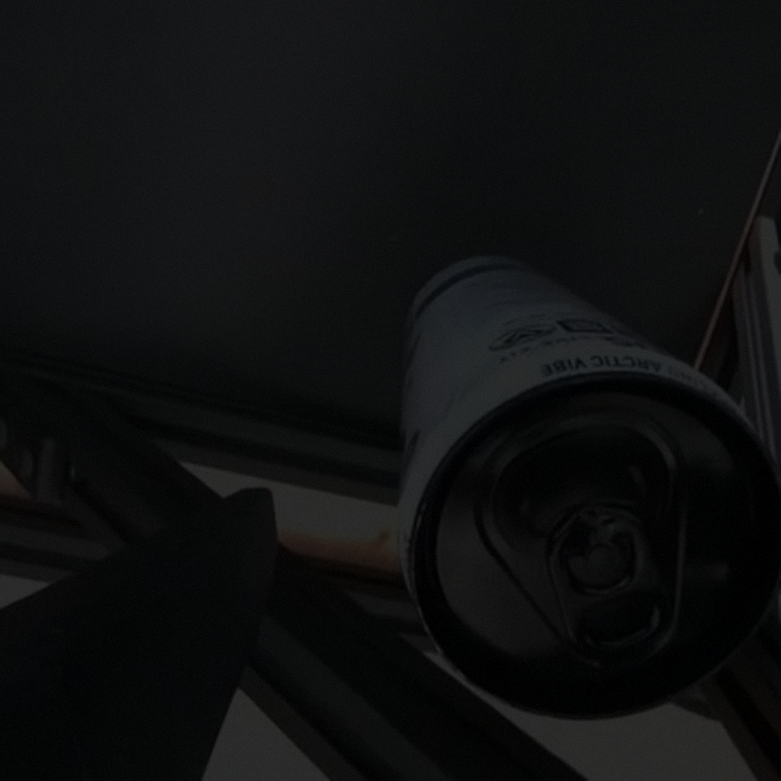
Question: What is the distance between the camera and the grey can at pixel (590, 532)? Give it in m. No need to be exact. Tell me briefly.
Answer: The depth is 0.10 metres.

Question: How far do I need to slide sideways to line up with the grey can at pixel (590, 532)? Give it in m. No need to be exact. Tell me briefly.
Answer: Best guess: 0.01 metres to the right.

